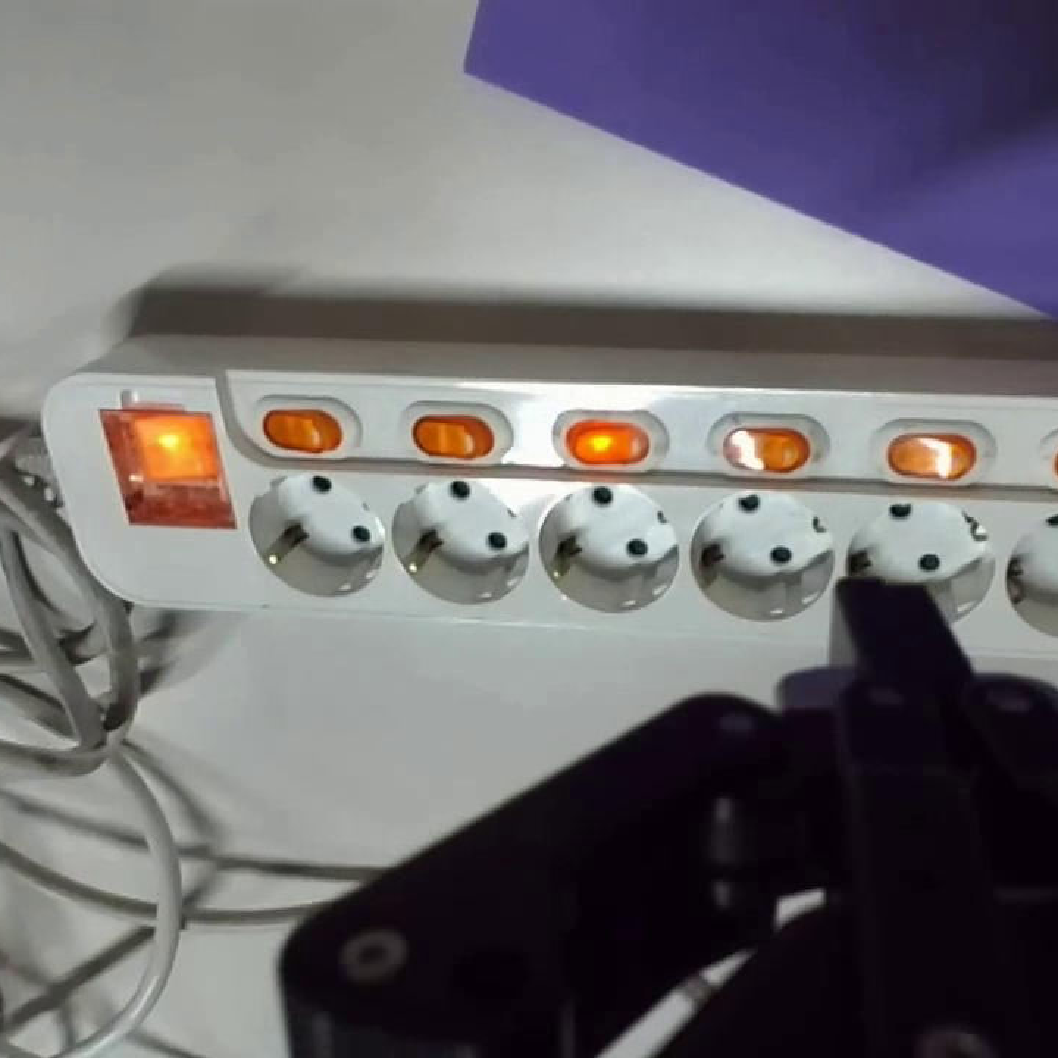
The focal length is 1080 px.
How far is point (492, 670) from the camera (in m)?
0.364
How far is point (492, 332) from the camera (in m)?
0.311
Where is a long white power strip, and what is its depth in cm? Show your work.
Position in the image: (689, 616)
Edges: (623, 635), (637, 306)
Apparent size = sqrt((637 - 623)^2 + (635 - 306)^2) = 329 px
Actual size ≈ 9.3 cm
Distance = focal length * actual size / apparent size = 1080 * 9.3 / 329 = 30.5 cm
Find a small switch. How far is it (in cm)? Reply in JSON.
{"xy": [453, 437], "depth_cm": 28.3}
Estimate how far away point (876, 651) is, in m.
0.144
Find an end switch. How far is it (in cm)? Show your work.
Position in the image: (303, 428)
Edges: (263, 431), (341, 431)
Apparent size = 341 - 263 = 78 px
Actual size ≈ 2.1 cm
Distance = focal length * actual size / apparent size = 1080 * 2.1 / 78 = 29.1 cm
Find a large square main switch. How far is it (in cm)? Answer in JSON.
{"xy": [171, 463], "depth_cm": 29.1}
